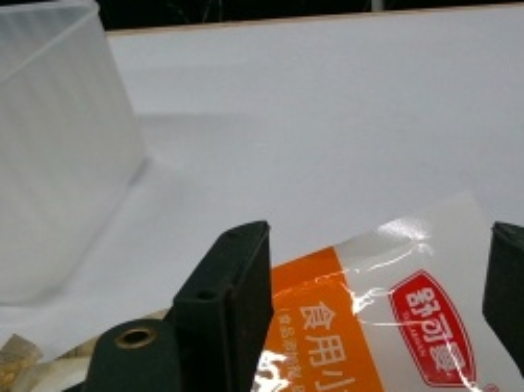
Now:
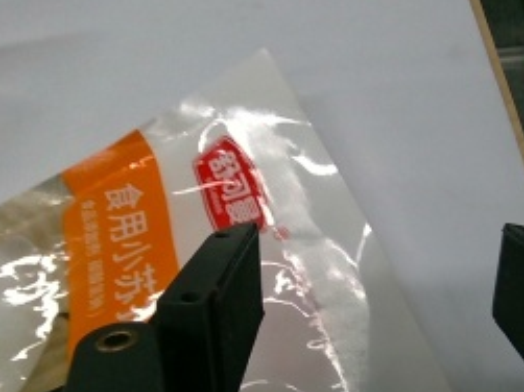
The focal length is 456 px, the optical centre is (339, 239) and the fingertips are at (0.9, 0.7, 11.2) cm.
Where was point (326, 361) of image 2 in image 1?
out of view
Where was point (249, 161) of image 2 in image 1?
[450, 303]
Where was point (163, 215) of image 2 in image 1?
[362, 346]
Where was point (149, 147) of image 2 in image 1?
[340, 266]
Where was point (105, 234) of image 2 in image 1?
[304, 356]
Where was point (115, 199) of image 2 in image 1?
[310, 317]
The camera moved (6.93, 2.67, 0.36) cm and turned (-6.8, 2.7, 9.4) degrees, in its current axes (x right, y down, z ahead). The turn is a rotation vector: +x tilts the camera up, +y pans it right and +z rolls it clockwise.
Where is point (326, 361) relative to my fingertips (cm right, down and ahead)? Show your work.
Match in image 1: out of view, so can't triangulate
Depth by eye ≈ 13.2 cm
Right of the camera = (x - centre x) × depth / focal length = (326 - 339) × 13.2 / 456 = -0.4 cm
Down from the camera = (y - centre y) × depth / focal length = (361 - 239) × 13.2 / 456 = 3.5 cm
From the fingertips = (right, down, depth) - fingertips = (-0.4, 3.5, 13.2) - (0.9, 0.7, 11.2) = (-1.3, 2.8, 2.0) cm
Between the fingers? no
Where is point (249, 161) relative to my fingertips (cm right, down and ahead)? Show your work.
Match in image 1: (450, 303)
Lens distortion: small
Without the rotation = (450, 303) rotated by (6.8, -2.7, -9.4) degrees = (431, 231)
Disparity in x = 431 - 249 = 182 px
Pixels from centre = 431 - 339 = 92 px
Depth = (focal length × move right - pixels from centre × move ahead) / disparity = (456 × 6.93 - 92 × 0.36) / 182 = (3160.08 - 33.12) / 182 = 3126.96 / 182 = 17.2 cm
Right of the camera = (x - centre x) × depth / focal length = (249 - 339) × 17.2 / 456 = -3.4 cm
Down from the camera = (y - centre y) × depth / focal length = (161 - 239) × 17.2 / 456 = -2.9 cm
From the fingertips = (right, down, depth) - fingertips = (-3.4, -2.9, 17.2) - (0.9, 0.7, 11.2) = (-4.3, -3.6, 6.0) cm
Between the fingers? no
